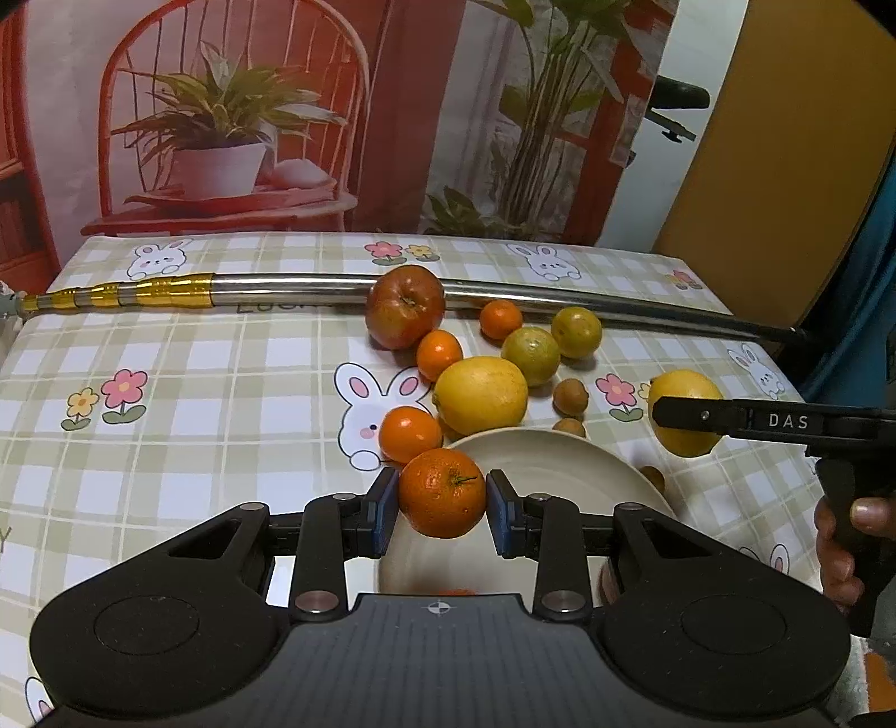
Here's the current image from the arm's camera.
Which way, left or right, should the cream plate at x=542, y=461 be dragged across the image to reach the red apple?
left
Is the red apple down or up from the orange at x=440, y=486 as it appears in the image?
up
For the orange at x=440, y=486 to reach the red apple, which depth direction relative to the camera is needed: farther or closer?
farther
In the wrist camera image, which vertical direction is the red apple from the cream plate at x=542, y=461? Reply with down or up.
up
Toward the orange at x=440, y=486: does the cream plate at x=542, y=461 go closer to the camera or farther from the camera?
closer
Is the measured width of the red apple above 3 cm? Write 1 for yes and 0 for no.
1
